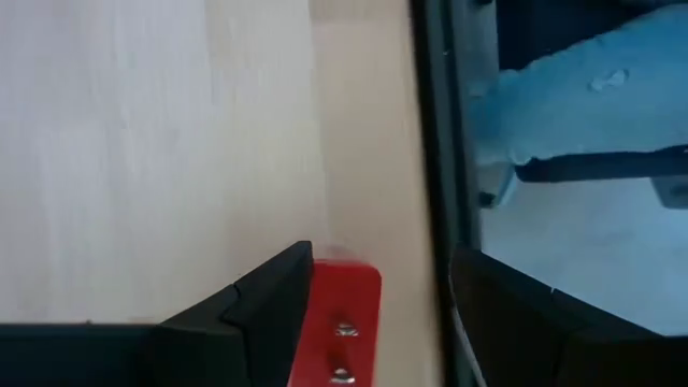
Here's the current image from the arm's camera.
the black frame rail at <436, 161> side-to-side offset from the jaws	Right: 1.4 in
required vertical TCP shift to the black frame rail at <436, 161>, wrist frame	Up: 0.5 in
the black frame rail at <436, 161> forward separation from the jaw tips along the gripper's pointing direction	3.0 in
